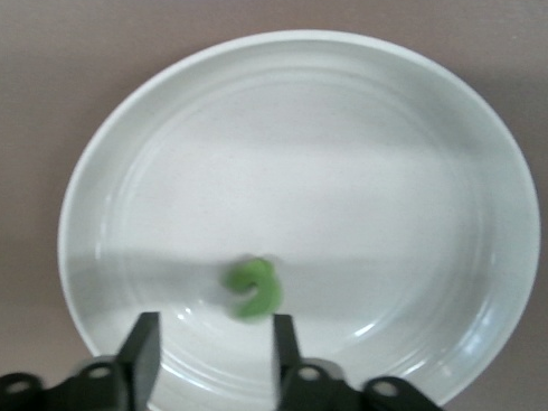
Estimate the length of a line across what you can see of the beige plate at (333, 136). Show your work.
Actual size ≈ 19.3 cm
Opposite edges: (63, 286), (530, 177)
Apparent size = √((530 - 63)² + (286 - 177)²) = 480 px
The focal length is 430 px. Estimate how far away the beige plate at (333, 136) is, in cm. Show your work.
Distance = focal length × actual size / apparent size = 430 × 19.3 / 480 = 17.3 cm
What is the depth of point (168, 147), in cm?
18.0
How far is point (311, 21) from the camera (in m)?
0.170
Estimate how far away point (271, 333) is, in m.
0.215
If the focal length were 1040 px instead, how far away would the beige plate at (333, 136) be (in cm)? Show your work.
Distance = focal length × actual size / apparent size = 1040 × 19.3 / 480 = 41.8 cm
